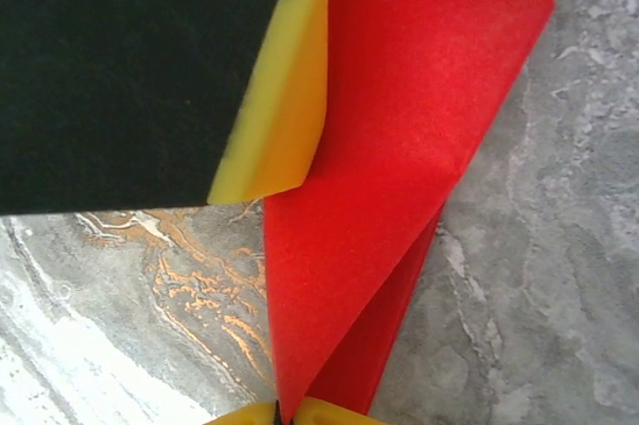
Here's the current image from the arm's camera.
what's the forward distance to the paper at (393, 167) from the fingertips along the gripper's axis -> 1.7 centimeters
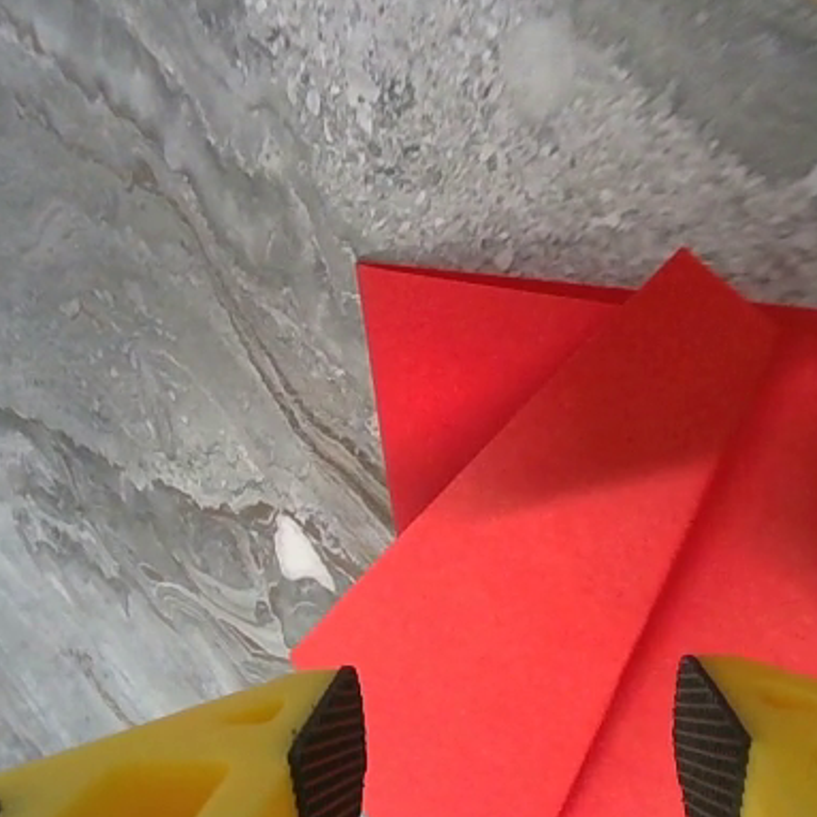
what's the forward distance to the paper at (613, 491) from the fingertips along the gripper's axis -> 1.9 centimeters
